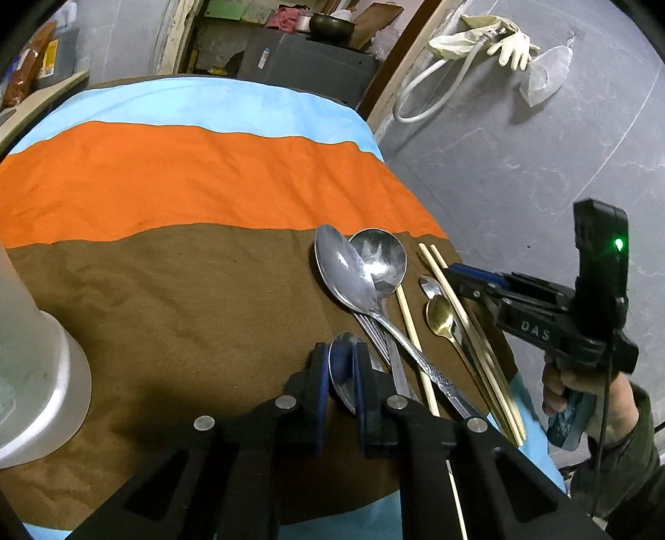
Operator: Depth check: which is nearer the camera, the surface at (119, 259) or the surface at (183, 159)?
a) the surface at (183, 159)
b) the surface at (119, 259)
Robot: b)
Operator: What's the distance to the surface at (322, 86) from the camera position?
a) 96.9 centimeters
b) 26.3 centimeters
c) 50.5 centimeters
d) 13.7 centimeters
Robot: a)
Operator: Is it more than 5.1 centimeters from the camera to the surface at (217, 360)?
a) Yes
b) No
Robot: a)
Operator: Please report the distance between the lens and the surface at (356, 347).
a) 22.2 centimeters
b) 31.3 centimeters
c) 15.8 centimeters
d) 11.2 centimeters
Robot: d)
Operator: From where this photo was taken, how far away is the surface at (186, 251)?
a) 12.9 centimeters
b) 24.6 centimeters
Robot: a)
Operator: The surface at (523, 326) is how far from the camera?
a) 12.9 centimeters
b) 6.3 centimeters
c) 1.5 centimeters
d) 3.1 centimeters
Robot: a)
